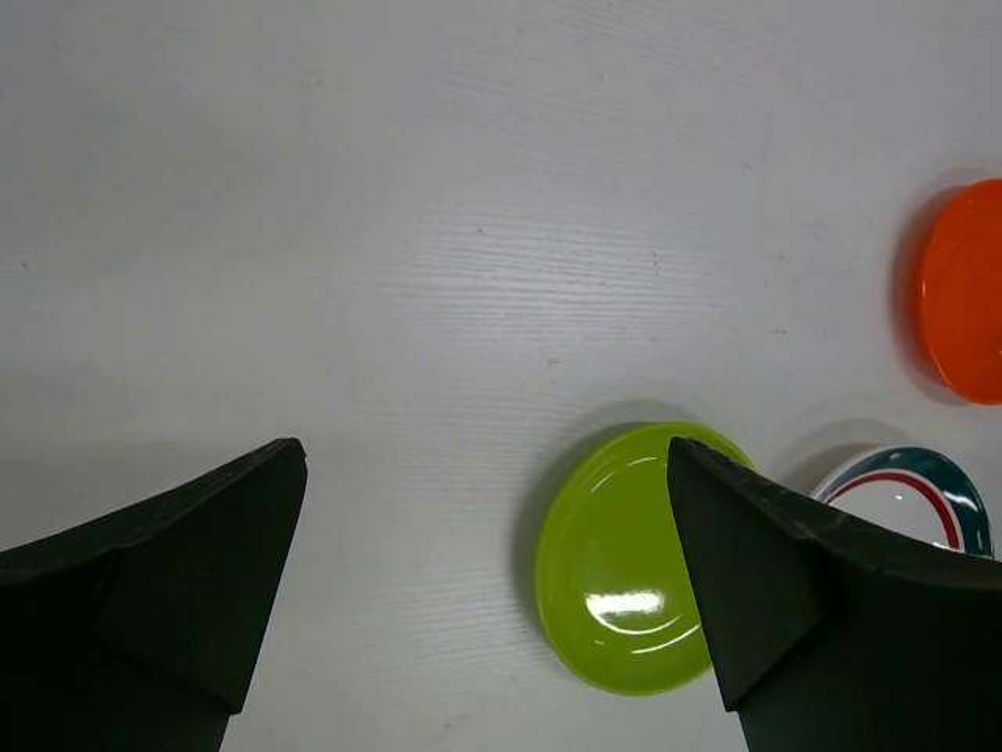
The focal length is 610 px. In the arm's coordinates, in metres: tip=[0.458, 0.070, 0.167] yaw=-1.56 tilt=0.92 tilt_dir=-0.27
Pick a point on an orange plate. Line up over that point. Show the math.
Orange plate: pixel (962, 259)
Where the gripper would land: (388, 413)
Error right in the image ≈ 0.383 m
Error up in the image ≈ 0.091 m
Image right, in the arm's axes = (cos(yaw), sin(yaw)) = (cos(-1.56), sin(-1.56)) = (0.011, -1.000)
Image up, in the arm's axes = (-sin(yaw), cos(yaw)) = (1.000, 0.011)
Move = error right × image right + error up × image up = 0.383 × (0.011, -1.000) + 0.091 × (1.000, 0.011) = (0.095, -0.382) m
New position = tip + move = (0.458, 0.070) + (0.095, -0.382) = (0.553, -0.312) m
Length of the move = √(0.095² + (-0.382)²) = 0.394 m
Lined up to begin with (within 0.02 m)? 0.394 ≥ 0.02, so no
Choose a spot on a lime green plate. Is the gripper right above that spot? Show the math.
Lime green plate: pixel (614, 591)
Where the gripper would land: (388, 413)
Error right in the image ≈ 0.121 m
Error up in the image ≈ -0.101 m
Image right, in the arm's axes = (cos(yaw), sin(yaw)) = (cos(-1.56), sin(-1.56)) = (0.011, -1.000)
Image up, in the arm's axes = (-sin(yaw), cos(yaw)) = (1.000, 0.011)
Move = error right × image right + error up × image up = 0.121 × (0.011, -1.000) + (-0.101) × (1.000, 0.011) = (-0.100, -0.122) m
New position = tip + move = (0.458, 0.070) + (-0.100, -0.122) = (0.358, -0.052) m
Length of the move = √((-0.100)² + (-0.122)²) = 0.158 m
Lined up (within 0.02 m)? 0.158 ≥ 0.02, so no
